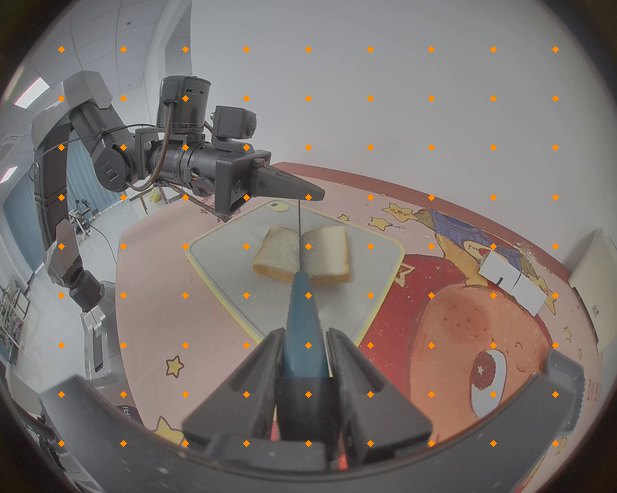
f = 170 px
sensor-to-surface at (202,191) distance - 15.2 centimetres
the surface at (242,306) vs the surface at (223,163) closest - the surface at (223,163)
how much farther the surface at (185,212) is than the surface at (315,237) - 12.0 centimetres
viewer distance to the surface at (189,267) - 18.9 centimetres
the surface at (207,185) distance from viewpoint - 14.4 centimetres
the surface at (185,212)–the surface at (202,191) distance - 23.8 centimetres
